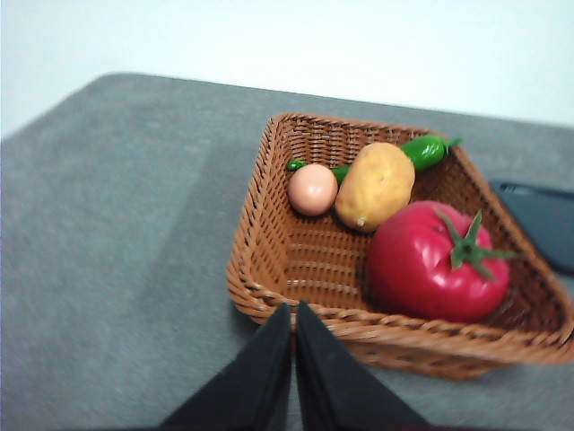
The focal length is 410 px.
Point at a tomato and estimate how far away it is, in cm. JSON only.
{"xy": [436, 262], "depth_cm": 23.1}
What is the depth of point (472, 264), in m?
0.233
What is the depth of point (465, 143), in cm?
61.7
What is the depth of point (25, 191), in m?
0.360
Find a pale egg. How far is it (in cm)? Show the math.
Location: (311, 190)
Endpoints: (307, 164), (317, 215)
Size in pixels = sqrt((317 - 307)^2 + (215 - 164)^2) = 52 px
Physical size: about 4.7 cm
Depth = focal length * physical size / size in pixels = 410 * 4.7 / 52 = 37.1 cm
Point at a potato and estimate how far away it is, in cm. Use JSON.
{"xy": [375, 185], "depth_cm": 31.8}
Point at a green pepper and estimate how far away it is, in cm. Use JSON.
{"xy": [422, 151], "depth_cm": 40.2}
